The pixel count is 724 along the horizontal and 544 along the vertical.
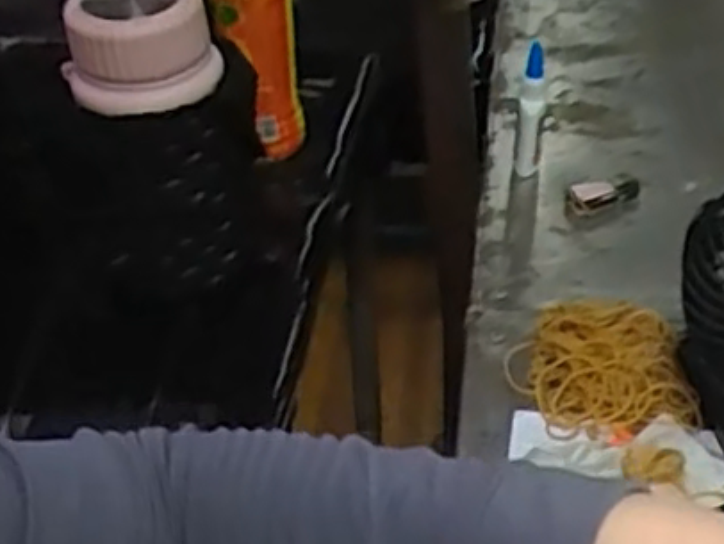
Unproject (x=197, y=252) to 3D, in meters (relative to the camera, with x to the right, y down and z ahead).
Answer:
(-0.113, -0.013, 0.751)

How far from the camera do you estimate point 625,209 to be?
0.81m

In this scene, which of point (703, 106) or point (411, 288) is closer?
point (703, 106)

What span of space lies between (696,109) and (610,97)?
74 mm

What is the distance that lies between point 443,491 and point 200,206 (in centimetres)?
41.7

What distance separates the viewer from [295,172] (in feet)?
2.88

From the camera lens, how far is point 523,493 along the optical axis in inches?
13.59

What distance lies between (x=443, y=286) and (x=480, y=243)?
0.90 m

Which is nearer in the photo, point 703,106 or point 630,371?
point 630,371

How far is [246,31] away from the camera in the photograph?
2.711ft

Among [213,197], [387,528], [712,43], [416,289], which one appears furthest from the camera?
[416,289]

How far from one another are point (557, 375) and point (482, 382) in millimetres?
50

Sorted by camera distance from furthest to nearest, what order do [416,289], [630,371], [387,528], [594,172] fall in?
[416,289] > [594,172] > [630,371] > [387,528]

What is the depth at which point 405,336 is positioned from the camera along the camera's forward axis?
5.641 ft

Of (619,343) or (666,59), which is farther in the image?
(666,59)

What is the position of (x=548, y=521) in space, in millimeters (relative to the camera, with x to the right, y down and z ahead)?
(60, 80, 337)

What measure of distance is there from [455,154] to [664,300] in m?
0.84

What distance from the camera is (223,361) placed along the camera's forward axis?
778mm

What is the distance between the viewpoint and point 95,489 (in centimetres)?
39.5

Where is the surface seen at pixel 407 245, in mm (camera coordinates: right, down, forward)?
(72, -41, 1673)

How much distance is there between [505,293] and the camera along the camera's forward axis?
740 mm

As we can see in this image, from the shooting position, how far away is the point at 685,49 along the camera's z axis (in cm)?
96.8

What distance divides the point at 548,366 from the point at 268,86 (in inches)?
13.31
